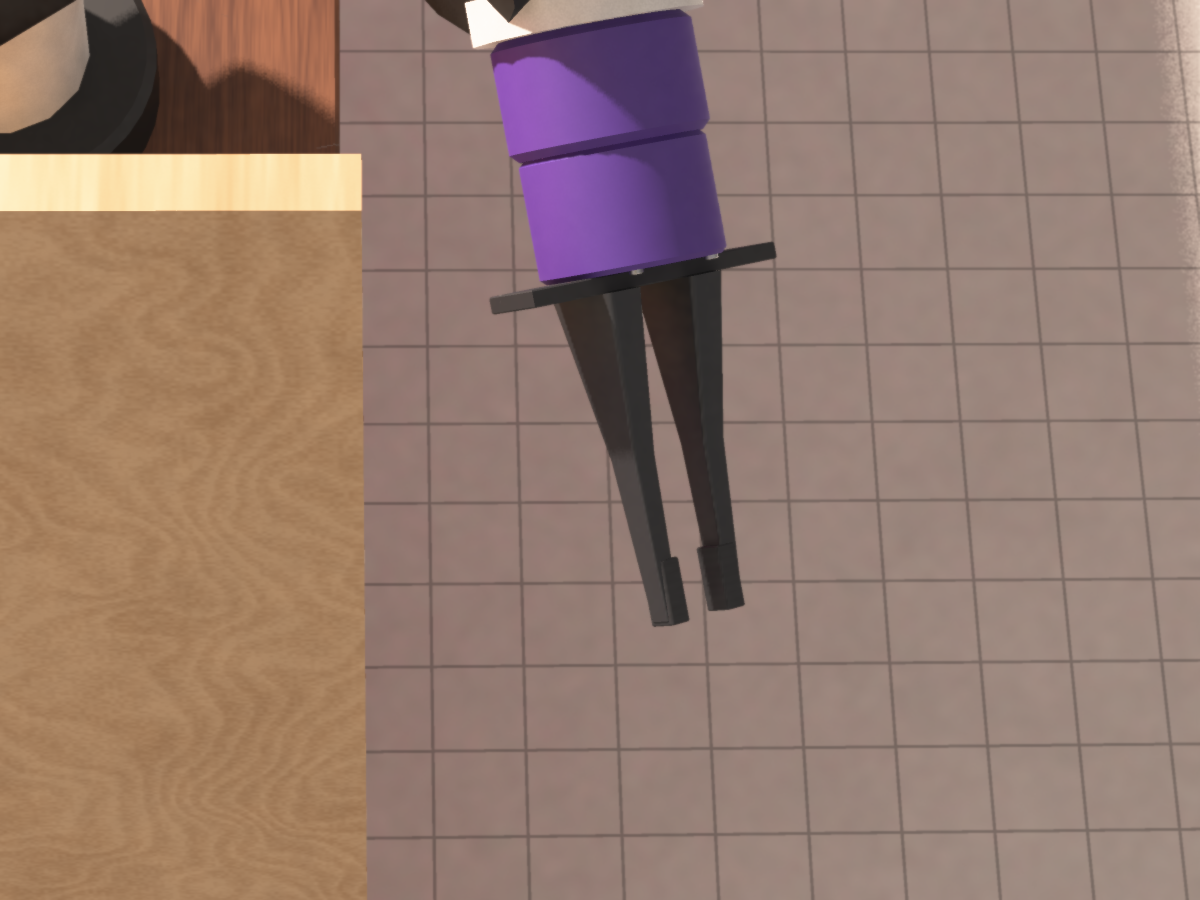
**what is distance of pixel <1052, 519> to the camera
Answer in meters. Answer in JSON.**
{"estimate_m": 2.50}

**Determine the distance from pixel <723, 291> to pixel <332, 442>. Answer in meters. Answer in JSON.**
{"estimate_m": 1.23}

**Find the distance between pixel <332, 442> and the camera. Answer in meters. Answer in JSON.**
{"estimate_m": 1.34}

